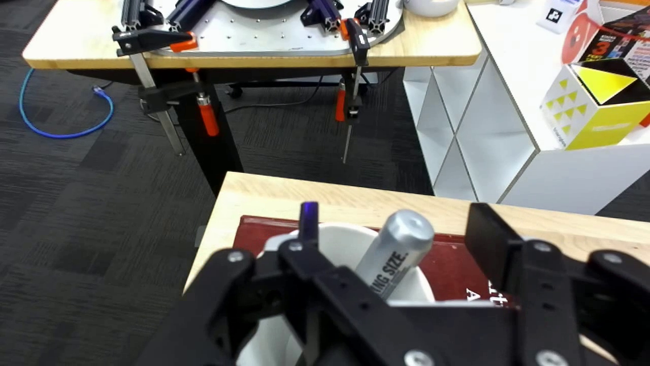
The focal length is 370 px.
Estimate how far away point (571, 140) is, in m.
0.705
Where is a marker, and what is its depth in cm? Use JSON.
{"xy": [393, 259], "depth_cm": 15.0}
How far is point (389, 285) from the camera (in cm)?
15.9
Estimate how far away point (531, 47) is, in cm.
89.6
